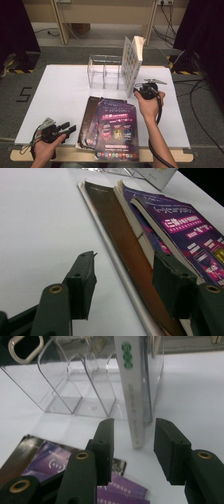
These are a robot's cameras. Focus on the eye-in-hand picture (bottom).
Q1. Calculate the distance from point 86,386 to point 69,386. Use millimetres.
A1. Approx. 62 millimetres

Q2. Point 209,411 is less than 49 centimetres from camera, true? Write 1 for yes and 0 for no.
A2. 1

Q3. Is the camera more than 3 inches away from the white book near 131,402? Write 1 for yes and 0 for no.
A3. 1

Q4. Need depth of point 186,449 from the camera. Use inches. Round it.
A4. Approx. 3 inches

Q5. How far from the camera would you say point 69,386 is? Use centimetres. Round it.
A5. Approx. 30 centimetres

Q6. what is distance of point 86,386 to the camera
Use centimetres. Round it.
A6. Approx. 35 centimetres

